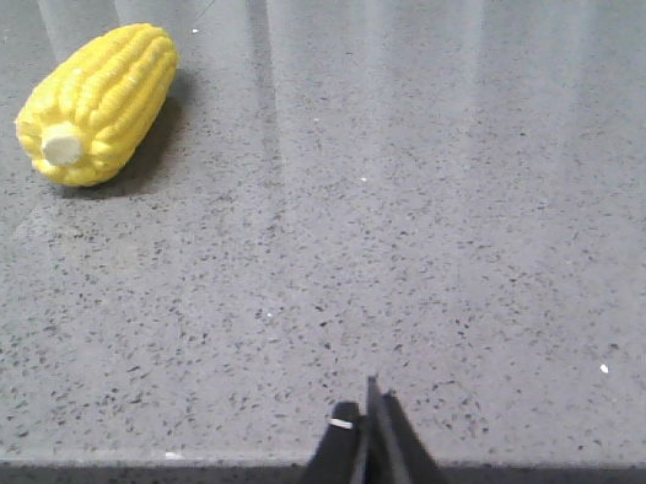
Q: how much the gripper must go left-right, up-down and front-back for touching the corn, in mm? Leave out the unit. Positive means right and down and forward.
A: [-121, -44, +170]
